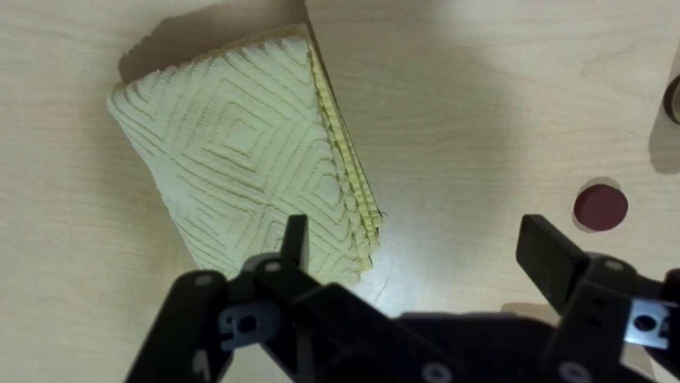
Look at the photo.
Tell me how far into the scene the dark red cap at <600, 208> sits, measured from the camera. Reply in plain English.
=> The dark red cap at <600, 208> sits 33.7 centimeters from the camera.
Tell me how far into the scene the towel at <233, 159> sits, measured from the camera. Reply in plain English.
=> The towel at <233, 159> sits 28.7 centimeters from the camera.
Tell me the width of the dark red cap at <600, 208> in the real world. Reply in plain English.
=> For the dark red cap at <600, 208>, the width is 4.2 centimeters.
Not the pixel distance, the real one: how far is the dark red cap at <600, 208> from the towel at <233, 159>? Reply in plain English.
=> The segment joining the dark red cap at <600, 208> and the towel at <233, 159> has a length of 31.0 centimeters.
